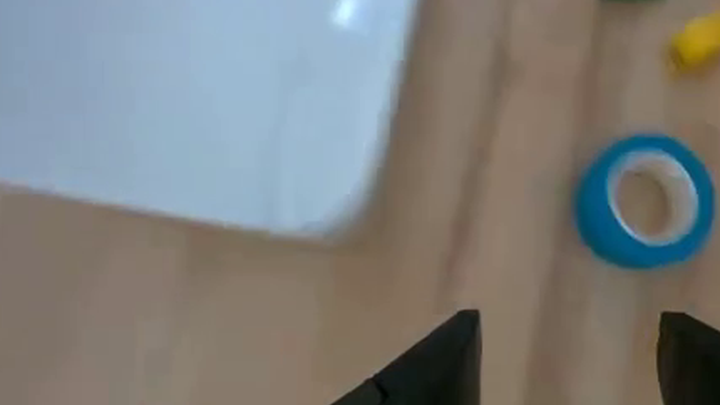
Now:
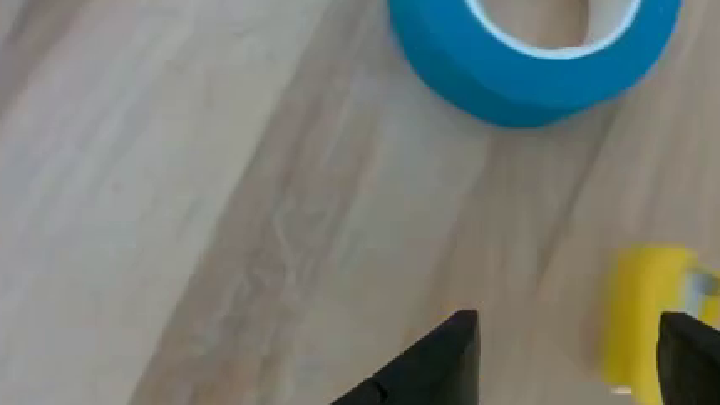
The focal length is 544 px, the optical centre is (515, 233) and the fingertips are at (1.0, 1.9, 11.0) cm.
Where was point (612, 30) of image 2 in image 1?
[685, 224]
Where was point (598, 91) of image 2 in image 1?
[685, 255]
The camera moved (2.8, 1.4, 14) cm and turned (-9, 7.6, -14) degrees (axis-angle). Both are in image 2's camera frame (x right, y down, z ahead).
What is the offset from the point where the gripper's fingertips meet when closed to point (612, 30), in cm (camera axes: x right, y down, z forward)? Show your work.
Same point in image 1: (685, 224)
Lens distortion: small
Without the rotation = (685, 224) rotated by (9, -7.6, 14) degrees = (618, 172)
Shift in y = 172 − 30 = 142 px
Pixels from centre = 172 − 233 = -61 px
Depth = (focal length × move down − pixels from centre × move ahead) ÷ shift = (544 × 1.4 − (-61) × 14) ÷ 142 = (761.6 − (-854)) ÷ 142 = 1615.6 ÷ 142 = 11.4 cm
Right of the camera = (x − centre x) × depth ÷ focal length = (612 − 515) × 11.4 ÷ 544 = 2.0 cm
Down from the camera = (y − centre y) × depth ÷ focal length = (30 − 233) × 11.4 ÷ 544 = -4.3 cm
Offset = (right, down, depth) − fingertips = (2.0, -4.3, 11.4) − (1.0, 1.9, 11.0) = (1.0, -6.2, 0.4) cm
Would closing now pinch that exact spot? no
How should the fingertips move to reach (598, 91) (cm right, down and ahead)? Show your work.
Same point in image 1: (685, 255)
Lens distortion: small
Without the rotation = (685, 255) rotated by (9, -7.6, 14) degrees = (609, 201)
Shift in y = 201 − 91 = 110 px
Pixels from centre = 201 − 233 = -32 px
Depth = (focal length × move down − pixels from centre × move ahead) ÷ shift = (544 × 1.4 − (-32) × 14) ÷ 110 = (761.6 − (-448)) ÷ 110 = 1209.6 ÷ 110 = 11.0 cm
Right of the camera = (x − centre x) × depth ÷ focal length = (598 − 515) × 11.0 ÷ 544 = 1.7 cm
Down from the camera = (y − centre y) × depth ÷ focal length = (91 − 233) × 11.0 ÷ 544 = -2.9 cm
Offset = (right, down, depth) − fingertips = (1.7, -2.9, 11.0) − (1.0, 1.9, 11.0) = (0.7, -4.8, 0.0) cm
Would closing now pinch that exact spot? no
